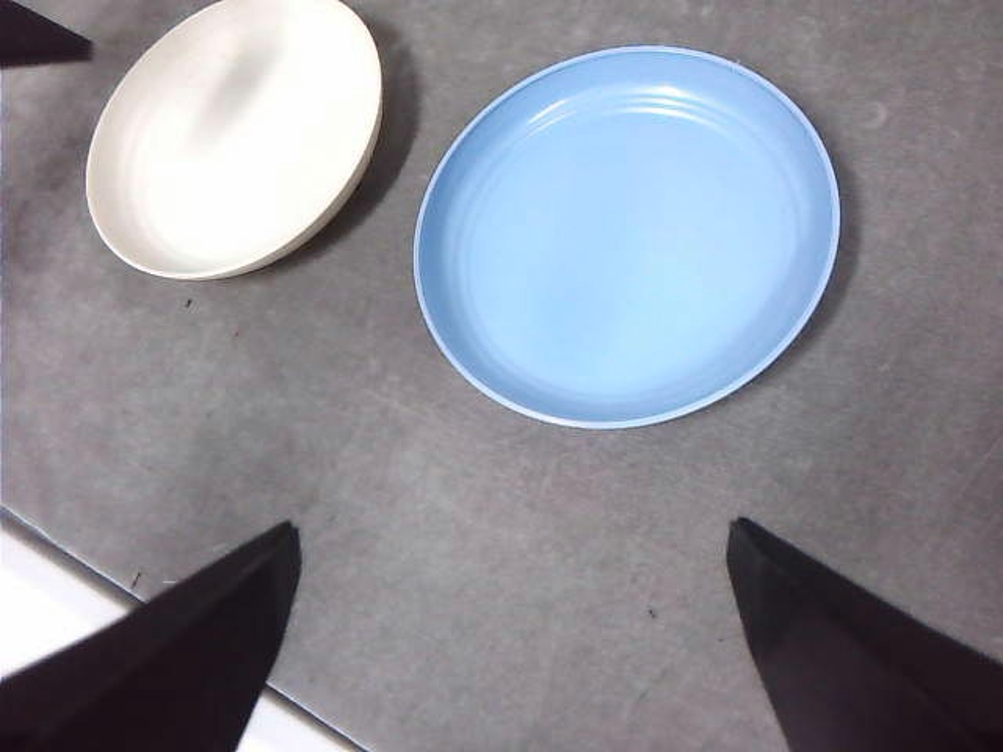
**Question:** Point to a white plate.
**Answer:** (234, 133)

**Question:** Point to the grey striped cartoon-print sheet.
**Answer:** I don't see any grey striped cartoon-print sheet in this image.

